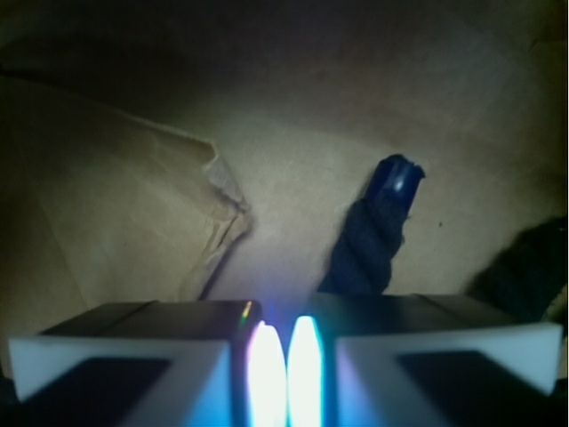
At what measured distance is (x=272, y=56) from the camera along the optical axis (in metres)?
0.081

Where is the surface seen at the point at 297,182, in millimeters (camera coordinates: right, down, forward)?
(8, -10, 85)

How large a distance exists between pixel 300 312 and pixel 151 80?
3.15 inches

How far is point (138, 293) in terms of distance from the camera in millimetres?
80

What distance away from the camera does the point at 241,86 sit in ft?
0.277

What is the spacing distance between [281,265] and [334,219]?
0.020m

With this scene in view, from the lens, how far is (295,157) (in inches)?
3.37

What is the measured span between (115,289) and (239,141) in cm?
5.4

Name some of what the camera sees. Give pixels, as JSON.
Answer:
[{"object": "blue rope", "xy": [373, 228]}]

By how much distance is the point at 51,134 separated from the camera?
83 mm

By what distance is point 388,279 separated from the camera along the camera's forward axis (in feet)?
0.278

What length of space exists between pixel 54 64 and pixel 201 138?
53mm

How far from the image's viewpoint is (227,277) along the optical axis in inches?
3.23

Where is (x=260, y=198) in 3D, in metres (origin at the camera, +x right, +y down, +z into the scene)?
(-0.003, -0.005, 0.084)

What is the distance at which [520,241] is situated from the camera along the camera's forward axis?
0.085 m
